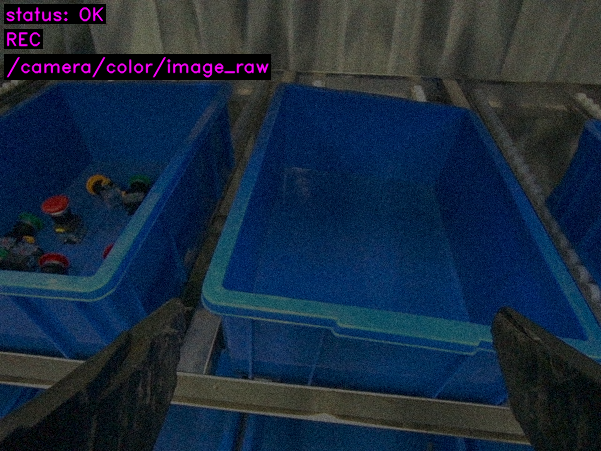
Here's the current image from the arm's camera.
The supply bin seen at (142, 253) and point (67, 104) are 48.8cm apart.
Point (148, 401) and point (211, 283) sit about 25.4cm from each other.
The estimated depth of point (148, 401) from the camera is 8.0cm.
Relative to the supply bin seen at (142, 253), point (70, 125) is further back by 32.0cm.
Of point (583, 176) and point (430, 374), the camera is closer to point (430, 374).
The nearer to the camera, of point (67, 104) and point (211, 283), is point (211, 283).
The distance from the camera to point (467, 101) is 91.7cm.
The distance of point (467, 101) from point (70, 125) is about 88.1cm.
